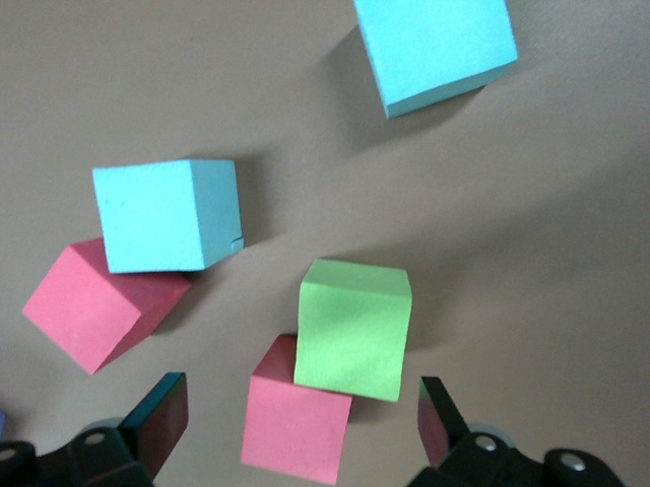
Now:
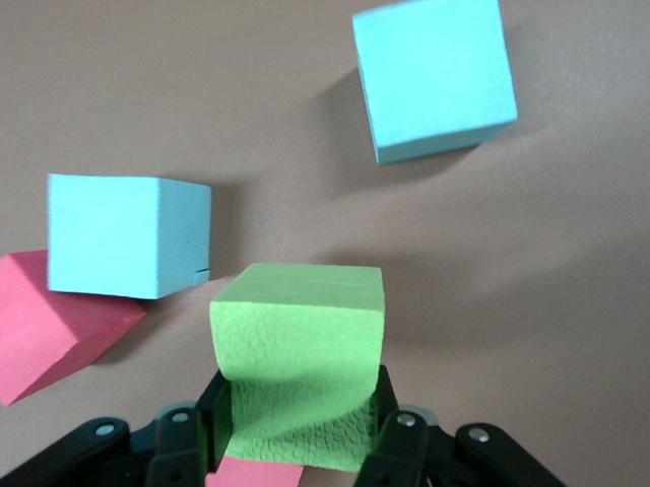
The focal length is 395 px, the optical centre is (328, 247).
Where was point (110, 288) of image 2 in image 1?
[162, 264]
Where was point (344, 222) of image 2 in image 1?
[362, 178]
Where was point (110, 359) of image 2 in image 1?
[167, 328]
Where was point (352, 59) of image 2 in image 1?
[352, 18]
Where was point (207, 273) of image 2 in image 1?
[242, 241]
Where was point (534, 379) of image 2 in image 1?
[554, 303]
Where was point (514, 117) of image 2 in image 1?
[514, 57]
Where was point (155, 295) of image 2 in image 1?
[203, 267]
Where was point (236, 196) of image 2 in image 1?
[257, 166]
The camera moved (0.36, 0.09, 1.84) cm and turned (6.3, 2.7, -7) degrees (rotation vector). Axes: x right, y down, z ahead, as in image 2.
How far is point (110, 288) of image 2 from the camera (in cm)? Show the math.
Same point in image 1: (162, 264)
Lens distortion: small
With the camera's turn undone = (162, 264) rotated by (-6.3, -2.7, 7) degrees = (135, 286)
Disparity in x = 135 − 110 = 25 px
Pixels from centre = 135 − 328 = -193 px
Depth = (focal length × move right − pixels from centre × move ahead) ÷ disparity = (395 × 0.36 − (-193) × 1.84) ÷ 25 = (142.2 − (-355.12)) ÷ 25 = 497.32 ÷ 25 = 19.9 cm
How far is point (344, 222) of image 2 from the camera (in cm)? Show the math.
Same point in image 1: (362, 178)
Lens distortion: small
With the camera's turn undone = (362, 178) rotated by (-6.3, -2.7, 7) degrees = (348, 226)
Disparity in x = 348 − 344 = 4 px, too small to triangulate
Depth by eye ≈ 23.7 cm
